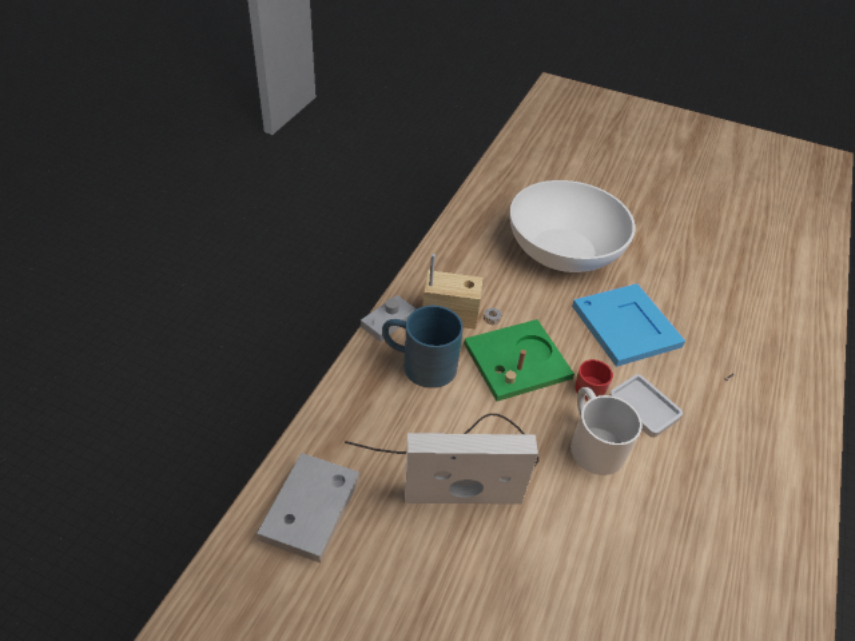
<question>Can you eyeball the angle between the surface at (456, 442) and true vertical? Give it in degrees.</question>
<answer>90°</answer>
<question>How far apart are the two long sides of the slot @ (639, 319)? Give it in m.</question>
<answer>0.033 meters</answer>
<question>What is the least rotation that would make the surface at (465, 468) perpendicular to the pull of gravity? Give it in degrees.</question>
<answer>90°</answer>
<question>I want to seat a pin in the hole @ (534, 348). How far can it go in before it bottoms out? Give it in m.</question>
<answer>0.009 meters</answer>
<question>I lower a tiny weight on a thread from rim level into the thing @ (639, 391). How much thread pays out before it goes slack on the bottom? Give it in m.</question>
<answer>0.008 meters</answer>
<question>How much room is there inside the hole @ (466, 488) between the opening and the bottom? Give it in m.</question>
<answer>0.016 meters</answer>
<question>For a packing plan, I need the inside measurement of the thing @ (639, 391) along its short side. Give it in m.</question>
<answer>0.053 meters</answer>
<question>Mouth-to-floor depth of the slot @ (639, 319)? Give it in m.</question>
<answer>0.005 meters</answer>
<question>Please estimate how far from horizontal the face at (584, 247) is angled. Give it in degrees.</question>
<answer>1°</answer>
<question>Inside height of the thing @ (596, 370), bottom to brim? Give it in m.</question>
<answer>0.033 meters</answer>
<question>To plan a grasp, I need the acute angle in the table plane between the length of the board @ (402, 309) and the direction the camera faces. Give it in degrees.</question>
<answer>39°</answer>
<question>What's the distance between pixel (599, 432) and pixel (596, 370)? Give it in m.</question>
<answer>0.094 meters</answer>
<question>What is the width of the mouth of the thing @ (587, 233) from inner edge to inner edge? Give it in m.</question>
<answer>0.195 meters</answer>
